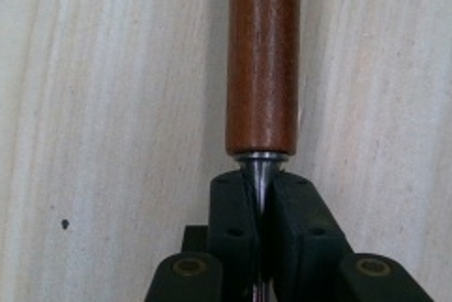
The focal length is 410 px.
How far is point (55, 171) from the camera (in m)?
0.12
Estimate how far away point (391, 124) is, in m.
0.12
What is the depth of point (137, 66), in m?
0.12
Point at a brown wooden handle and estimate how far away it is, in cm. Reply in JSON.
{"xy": [265, 0], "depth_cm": 9.1}
